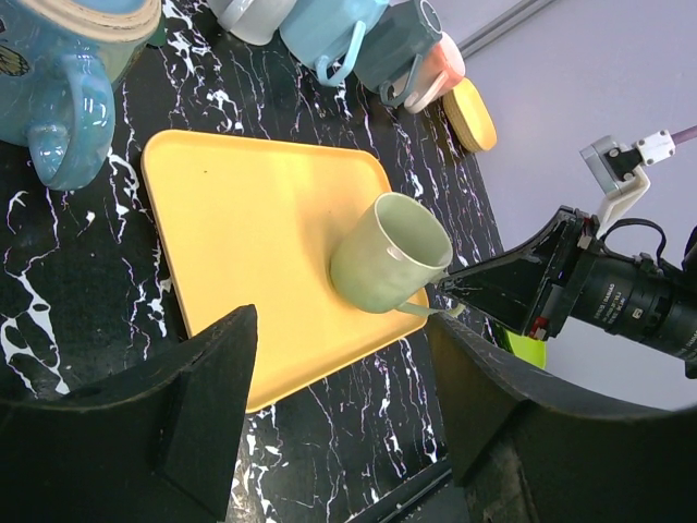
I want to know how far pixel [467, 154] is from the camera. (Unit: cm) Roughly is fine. 80 centimeters
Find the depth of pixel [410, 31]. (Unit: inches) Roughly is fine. 21 inches
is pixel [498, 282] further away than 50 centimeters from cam no
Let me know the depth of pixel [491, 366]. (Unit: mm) 93 millimeters
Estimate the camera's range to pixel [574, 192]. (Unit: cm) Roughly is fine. 78 centimeters
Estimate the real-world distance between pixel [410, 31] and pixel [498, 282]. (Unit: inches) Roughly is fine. 14 inches
